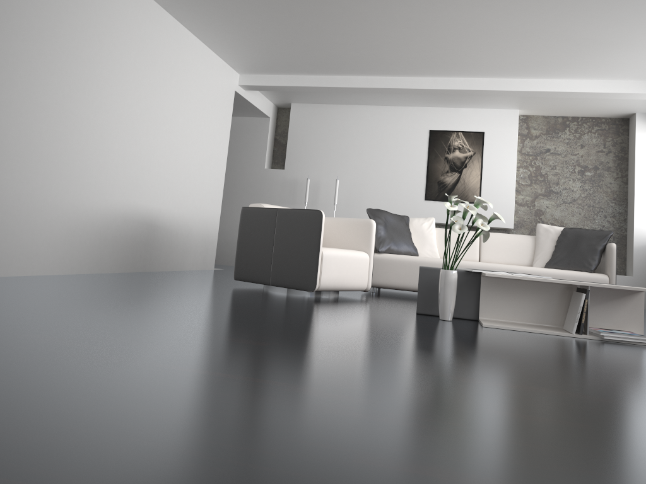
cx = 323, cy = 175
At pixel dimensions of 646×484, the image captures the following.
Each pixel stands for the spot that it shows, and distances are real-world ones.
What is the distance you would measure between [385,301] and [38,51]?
10.3 ft

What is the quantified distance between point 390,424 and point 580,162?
7.22 meters

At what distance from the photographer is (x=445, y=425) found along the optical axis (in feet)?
4.11

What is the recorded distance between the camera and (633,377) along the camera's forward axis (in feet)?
6.81

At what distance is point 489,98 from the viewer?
7216 mm

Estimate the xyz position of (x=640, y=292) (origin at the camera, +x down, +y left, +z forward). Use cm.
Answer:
(72, -195, 341)

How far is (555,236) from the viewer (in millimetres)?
5525

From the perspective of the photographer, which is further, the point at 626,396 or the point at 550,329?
the point at 550,329

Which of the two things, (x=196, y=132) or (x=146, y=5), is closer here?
(x=146, y=5)

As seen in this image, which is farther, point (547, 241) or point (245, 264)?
point (547, 241)

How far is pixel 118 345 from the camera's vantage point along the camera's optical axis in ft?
5.91

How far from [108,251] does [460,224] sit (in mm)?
2992

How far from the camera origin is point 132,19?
15.8ft

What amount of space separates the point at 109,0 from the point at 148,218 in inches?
78.1

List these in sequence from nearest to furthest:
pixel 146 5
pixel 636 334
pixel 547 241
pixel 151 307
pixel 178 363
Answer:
pixel 178 363 < pixel 151 307 < pixel 636 334 < pixel 146 5 < pixel 547 241

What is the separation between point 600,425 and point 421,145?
259 inches

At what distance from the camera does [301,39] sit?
5763mm

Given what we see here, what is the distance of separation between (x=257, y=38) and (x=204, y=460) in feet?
17.4

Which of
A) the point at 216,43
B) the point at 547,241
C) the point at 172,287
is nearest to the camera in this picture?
the point at 172,287

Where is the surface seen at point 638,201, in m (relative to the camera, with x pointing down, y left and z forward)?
(0.33, -4.02, 7.08)

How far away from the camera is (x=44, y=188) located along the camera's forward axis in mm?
3928

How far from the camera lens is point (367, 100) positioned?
7.84m

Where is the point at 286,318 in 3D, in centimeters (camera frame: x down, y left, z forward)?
(73, 19, 285)
